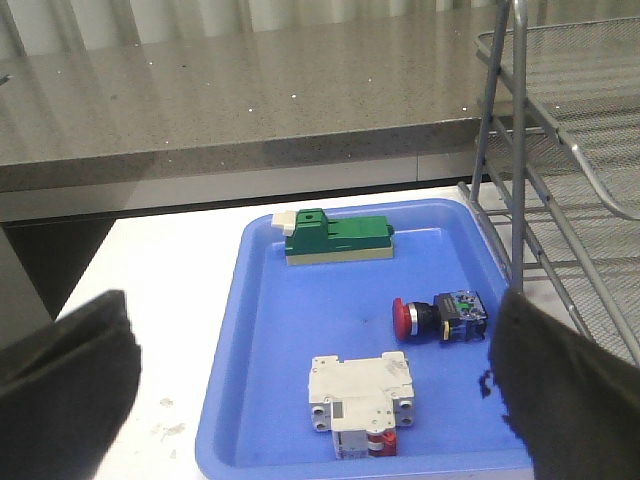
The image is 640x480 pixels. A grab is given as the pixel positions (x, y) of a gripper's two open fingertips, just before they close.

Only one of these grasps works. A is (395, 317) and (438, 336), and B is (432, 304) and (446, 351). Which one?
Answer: B

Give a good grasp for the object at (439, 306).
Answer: [[428, 296], [446, 362]]

